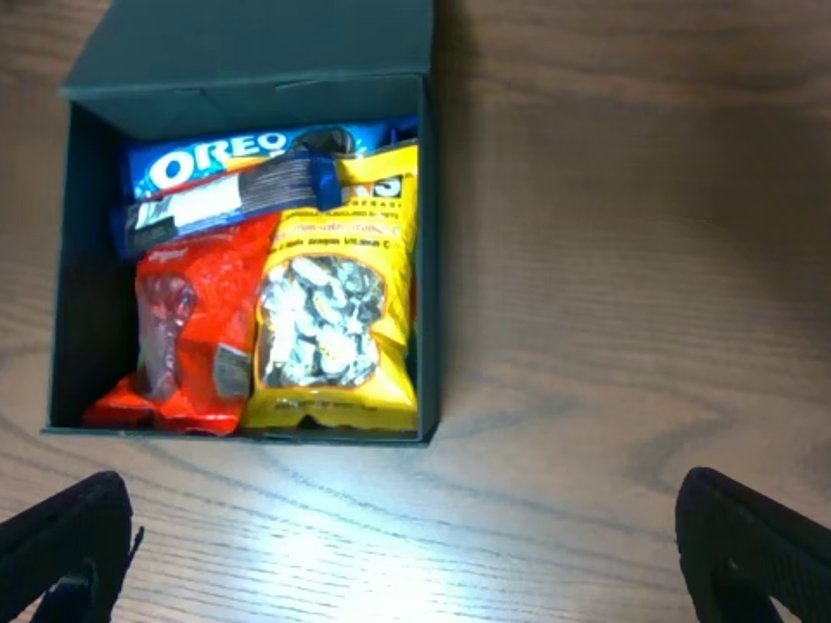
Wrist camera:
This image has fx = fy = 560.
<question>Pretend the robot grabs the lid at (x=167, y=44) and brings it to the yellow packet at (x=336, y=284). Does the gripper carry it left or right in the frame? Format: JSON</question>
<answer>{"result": "right"}</answer>
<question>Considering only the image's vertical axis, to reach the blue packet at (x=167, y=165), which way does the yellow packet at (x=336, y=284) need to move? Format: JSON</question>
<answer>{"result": "up"}</answer>
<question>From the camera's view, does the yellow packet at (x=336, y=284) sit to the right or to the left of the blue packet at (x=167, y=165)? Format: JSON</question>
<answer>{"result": "right"}</answer>
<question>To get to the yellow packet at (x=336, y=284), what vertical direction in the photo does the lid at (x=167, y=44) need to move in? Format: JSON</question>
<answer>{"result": "down"}</answer>
